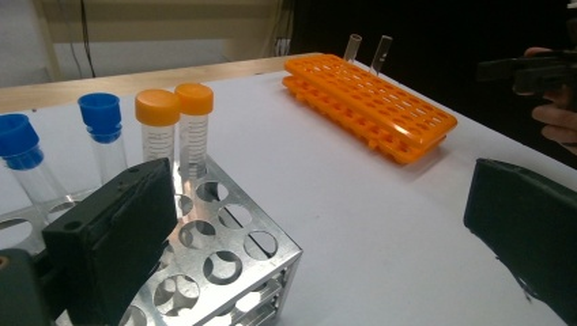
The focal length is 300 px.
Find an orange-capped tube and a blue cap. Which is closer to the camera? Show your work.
Orange-capped tube: pixel (195, 94), depth ≈ 15.8 cm
Blue cap: pixel (18, 136), depth ≈ 11.3 cm
Depths: 11.3 < 15.8
Answer: blue cap
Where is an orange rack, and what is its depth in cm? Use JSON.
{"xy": [402, 125], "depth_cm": 36.1}
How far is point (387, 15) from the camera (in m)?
1.185
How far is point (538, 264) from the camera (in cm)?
7.0
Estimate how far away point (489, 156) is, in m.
0.447
